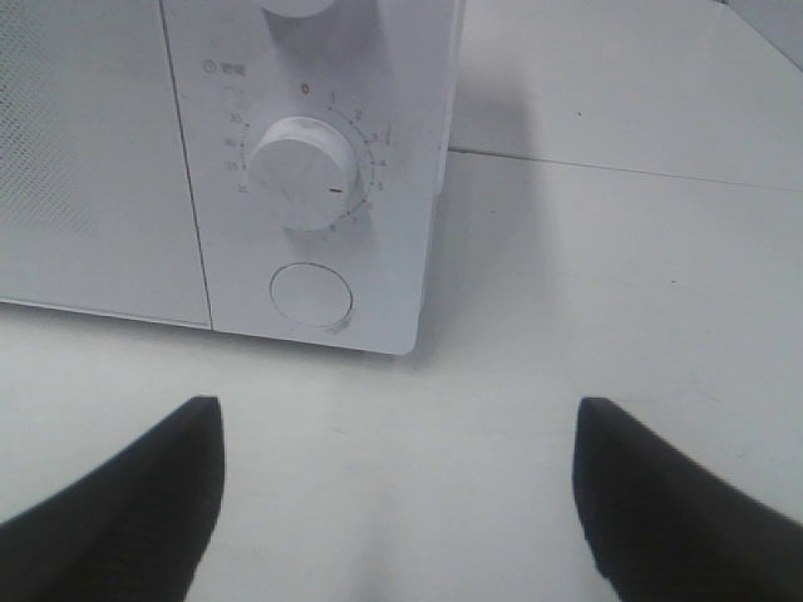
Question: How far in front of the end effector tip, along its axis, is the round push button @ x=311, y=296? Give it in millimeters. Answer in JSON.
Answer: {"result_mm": 146}

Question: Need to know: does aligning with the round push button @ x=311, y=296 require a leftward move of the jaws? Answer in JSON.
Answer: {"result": true}

